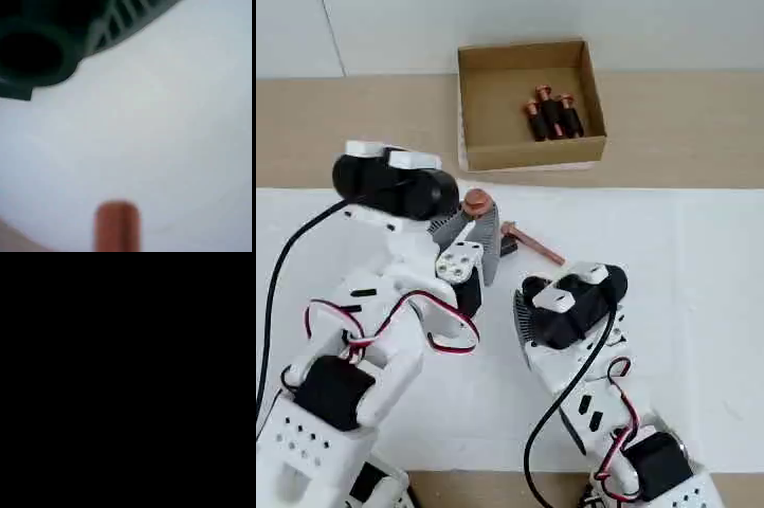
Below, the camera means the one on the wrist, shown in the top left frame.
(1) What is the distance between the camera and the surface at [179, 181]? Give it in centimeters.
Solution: 19.0 centimeters
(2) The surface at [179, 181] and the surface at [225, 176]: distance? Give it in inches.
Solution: 1.4 inches
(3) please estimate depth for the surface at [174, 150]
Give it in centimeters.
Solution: 18.9 centimeters
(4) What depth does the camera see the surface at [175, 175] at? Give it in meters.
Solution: 0.189 meters
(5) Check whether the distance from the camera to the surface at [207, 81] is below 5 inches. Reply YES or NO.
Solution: NO
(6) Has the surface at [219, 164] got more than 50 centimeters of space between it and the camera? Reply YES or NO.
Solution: NO
